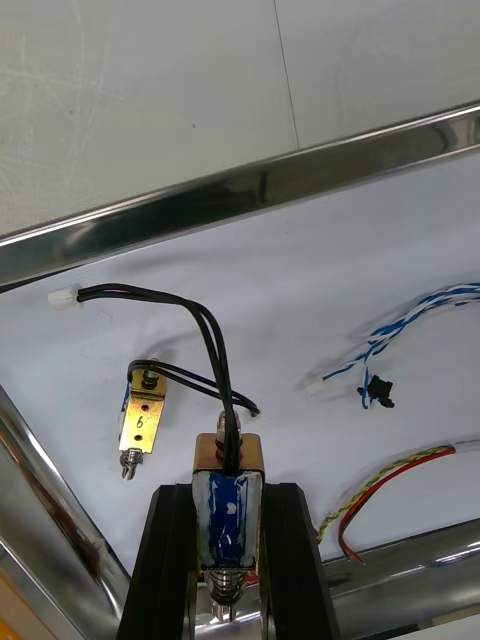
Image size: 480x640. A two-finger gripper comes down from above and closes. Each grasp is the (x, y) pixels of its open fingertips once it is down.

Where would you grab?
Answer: [[89, 410], [180, 435]]

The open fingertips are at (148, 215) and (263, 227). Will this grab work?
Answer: No

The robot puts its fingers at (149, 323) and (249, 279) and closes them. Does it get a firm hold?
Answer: Yes

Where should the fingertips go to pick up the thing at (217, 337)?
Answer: [[136, 268], [219, 396]]

